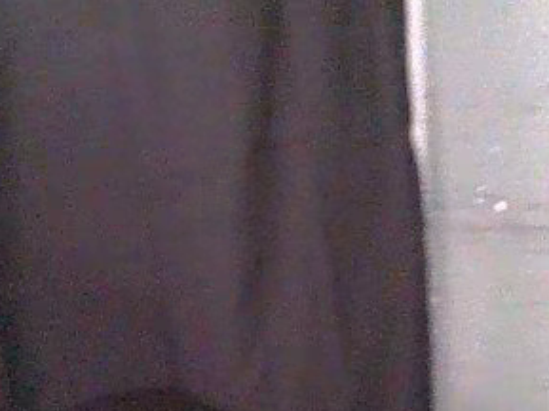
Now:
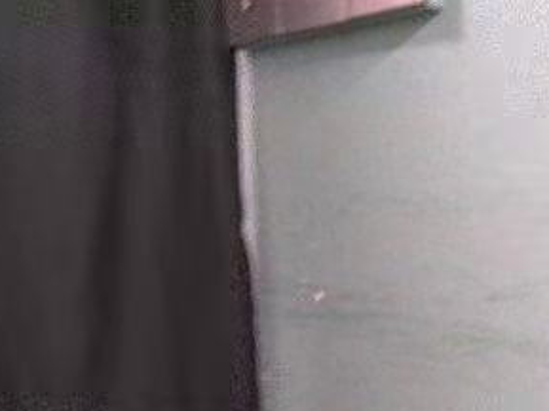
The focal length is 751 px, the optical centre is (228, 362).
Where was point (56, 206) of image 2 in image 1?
[205, 119]
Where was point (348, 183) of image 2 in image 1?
[540, 71]
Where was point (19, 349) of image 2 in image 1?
[172, 274]
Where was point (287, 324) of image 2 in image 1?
[462, 240]
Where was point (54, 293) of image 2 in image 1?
[205, 214]
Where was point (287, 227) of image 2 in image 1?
[463, 128]
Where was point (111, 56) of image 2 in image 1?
out of view
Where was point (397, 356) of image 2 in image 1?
out of view
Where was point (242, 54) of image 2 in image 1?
out of view
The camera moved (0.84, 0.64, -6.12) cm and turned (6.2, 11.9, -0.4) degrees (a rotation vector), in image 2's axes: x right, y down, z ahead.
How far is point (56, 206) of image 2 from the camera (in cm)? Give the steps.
In image 1: (205, 119)
Lens distortion: small
Without the rotation = (205, 119) rotated by (-6.2, -11.9, 0.4) degrees = (50, 200)
Disparity in x = 50 − 56 = -6 px, too small to triangulate
Depth ≈ 86.0 cm
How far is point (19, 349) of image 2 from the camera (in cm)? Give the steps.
In image 1: (172, 274)
Lens distortion: small
Without the rotation = (172, 274) rotated by (-6.2, -11.9, 0.4) degrees = (12, 353)
Disparity in x = 12 − 19 = -7 px, too small to triangulate
Depth ≈ 88.7 cm
